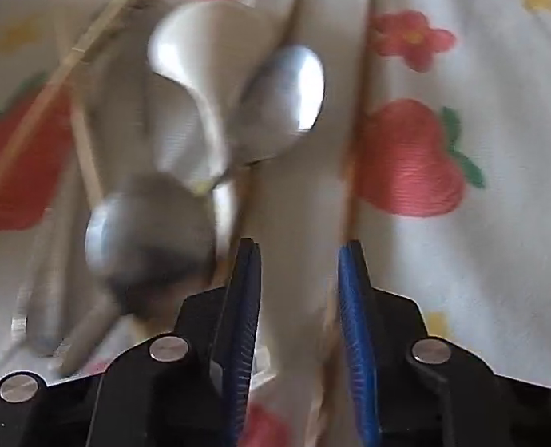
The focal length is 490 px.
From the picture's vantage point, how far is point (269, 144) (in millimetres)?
174

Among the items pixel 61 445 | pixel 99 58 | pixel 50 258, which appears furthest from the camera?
pixel 99 58

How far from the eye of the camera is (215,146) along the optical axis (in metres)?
0.179

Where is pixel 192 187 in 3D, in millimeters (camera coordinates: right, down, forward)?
(-31, -13, 182)

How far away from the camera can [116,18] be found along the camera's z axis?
8.47 inches

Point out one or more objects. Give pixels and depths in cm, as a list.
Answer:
- wooden chopstick (357,123): 18.5 cm
- spoons (206,51): 18.0 cm

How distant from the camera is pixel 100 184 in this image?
0.185 m

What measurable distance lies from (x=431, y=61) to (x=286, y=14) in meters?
0.070

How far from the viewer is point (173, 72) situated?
0.610ft

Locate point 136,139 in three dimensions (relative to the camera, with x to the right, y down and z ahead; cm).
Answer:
(-5.7, -3.3, 19.4)

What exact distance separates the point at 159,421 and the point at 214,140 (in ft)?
0.407

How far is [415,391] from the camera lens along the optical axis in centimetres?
7.8

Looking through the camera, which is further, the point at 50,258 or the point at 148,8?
the point at 148,8

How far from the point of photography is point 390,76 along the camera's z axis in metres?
0.192

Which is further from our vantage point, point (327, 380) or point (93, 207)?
point (93, 207)

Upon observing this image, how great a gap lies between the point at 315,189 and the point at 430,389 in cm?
10.8

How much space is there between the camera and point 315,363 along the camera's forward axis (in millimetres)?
153

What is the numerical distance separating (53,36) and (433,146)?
0.195m
